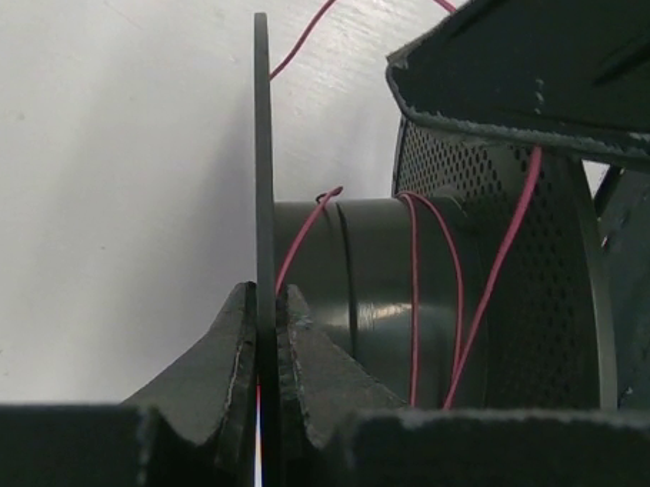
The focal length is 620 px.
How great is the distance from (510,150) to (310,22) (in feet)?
0.657

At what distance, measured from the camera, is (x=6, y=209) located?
1.065ft

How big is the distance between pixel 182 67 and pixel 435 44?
238 millimetres

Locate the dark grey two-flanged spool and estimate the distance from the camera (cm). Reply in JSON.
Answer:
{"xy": [365, 289], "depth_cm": 16.8}

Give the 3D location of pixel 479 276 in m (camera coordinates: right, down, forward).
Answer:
(0.040, 0.009, 0.168)

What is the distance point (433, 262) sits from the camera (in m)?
0.172

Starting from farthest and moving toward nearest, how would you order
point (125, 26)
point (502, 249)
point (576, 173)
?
point (125, 26)
point (502, 249)
point (576, 173)

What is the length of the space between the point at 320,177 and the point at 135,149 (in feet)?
0.331

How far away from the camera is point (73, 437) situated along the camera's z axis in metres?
0.032

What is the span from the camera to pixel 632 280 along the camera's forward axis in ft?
1.178

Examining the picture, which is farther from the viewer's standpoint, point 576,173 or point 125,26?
point 125,26

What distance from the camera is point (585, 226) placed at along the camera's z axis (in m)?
0.119

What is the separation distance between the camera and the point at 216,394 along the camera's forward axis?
0.266ft

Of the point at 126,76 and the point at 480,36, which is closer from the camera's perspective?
the point at 480,36

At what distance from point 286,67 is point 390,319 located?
0.198m

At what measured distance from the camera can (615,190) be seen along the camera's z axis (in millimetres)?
349

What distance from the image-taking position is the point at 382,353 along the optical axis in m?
0.165

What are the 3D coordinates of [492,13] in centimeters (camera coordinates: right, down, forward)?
(2.7, -3.8, 10.2)
